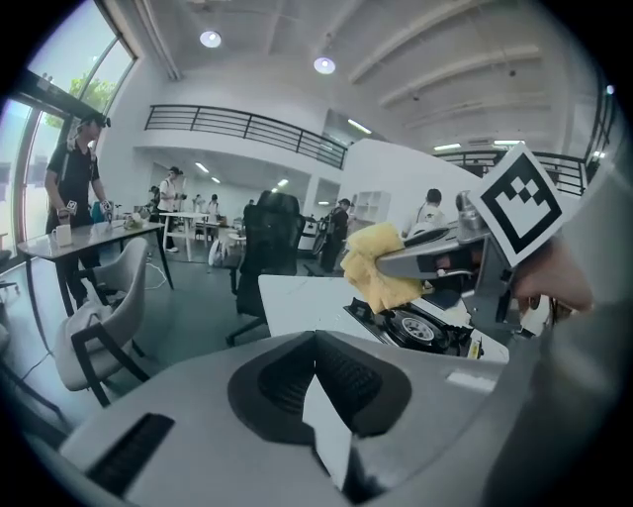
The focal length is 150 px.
Let me know the depth of the point at (x=420, y=187). (in feet) Roughly is fine.
7
Compare the point at (x=346, y=136) with the point at (x=420, y=194): which one is closer to the camera?
point at (x=420, y=194)
By how much does the camera's distance to the point at (x=206, y=250) exceed its distance to the point at (x=411, y=161), in feet? Roughly is fine.
2
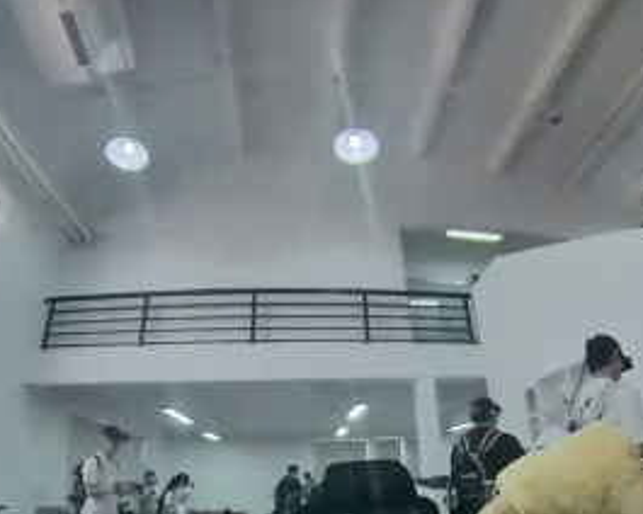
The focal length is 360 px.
Let me know the depth of the point at (x=175, y=73). (in feet) Roughly is fine.
16
Compare the point at (x=132, y=180) with the point at (x=13, y=435): which one is closer to the camera?
point at (x=13, y=435)
By how much does the camera's distance to the point at (x=253, y=321) exceed its distance to the point at (x=549, y=304), in feet? Roughly is fine.
5
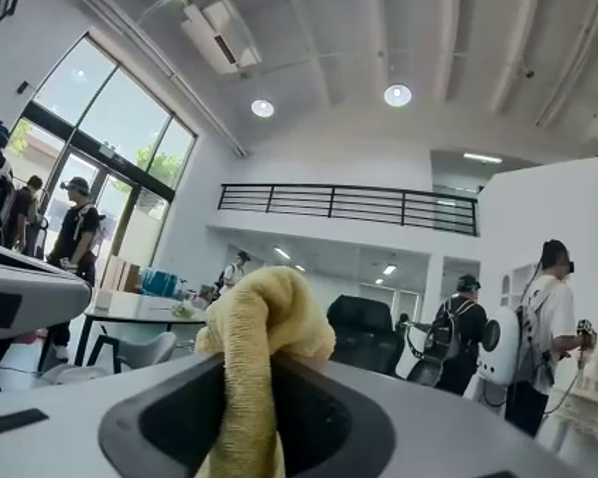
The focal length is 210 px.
Let me know the depth of the point at (x=349, y=99). (in feet) Roughly is fine.
17
Compare the point at (x=149, y=77) with the point at (x=54, y=191): which one is closer to the camera?
point at (x=54, y=191)
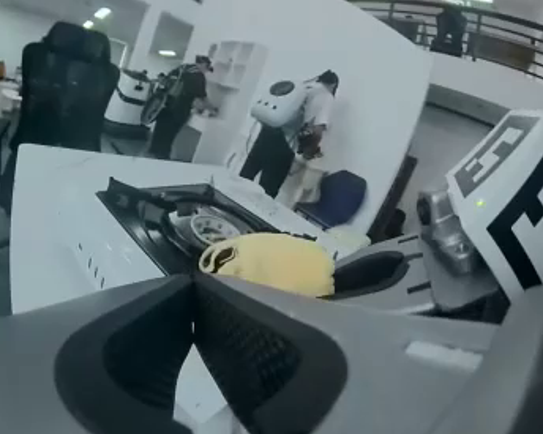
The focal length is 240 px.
Let me know the depth of the point at (x=182, y=2). (in feet) Roughly is fine.
10
Compare the point at (x=196, y=11) with the point at (x=409, y=84): which one is closer to the camera?
point at (x=409, y=84)
